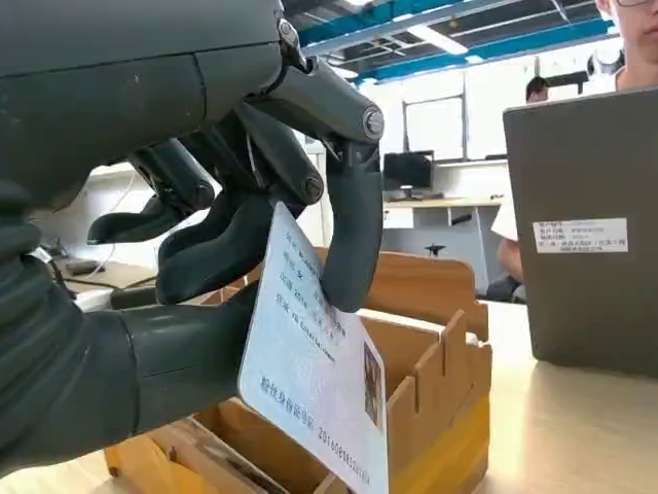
Question: How far would I have to move to get from the surface at [435, 364] to the surface at [581, 121] in a straight line?
Answer: 0.202 m.

Question: Give me the direct distance from the surface at [551, 174] to the surface at [452, 473].
Answer: 0.217 m.

Question: Who is nearer to the camera, the surface at [403, 167] or the surface at [632, 424]?
Answer: The surface at [632, 424].

Question: Please verify whether the lens is less than 0.1 m from the surface at [435, 364]. Answer yes or no.
Answer: No.

Question: Is the distance from the camera to the surface at [581, 121] greater than the distance to the surface at [434, 219]? Answer yes or no.
Answer: No.

Question: Give me the depth of the surface at [551, 174].
Answer: 0.321 m.

